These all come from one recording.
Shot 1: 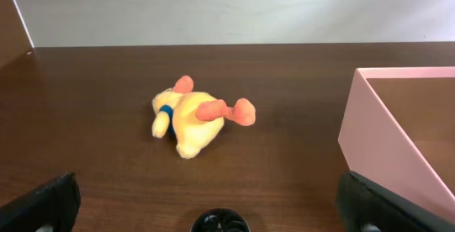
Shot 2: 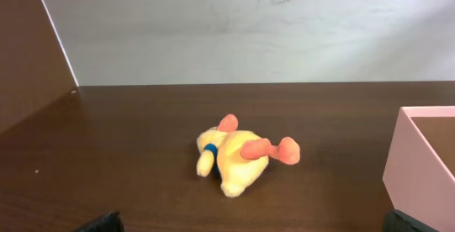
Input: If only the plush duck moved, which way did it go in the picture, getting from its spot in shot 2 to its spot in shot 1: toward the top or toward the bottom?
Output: Toward the top.
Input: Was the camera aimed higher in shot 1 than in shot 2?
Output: No.
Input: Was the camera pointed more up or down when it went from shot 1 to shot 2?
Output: Up.
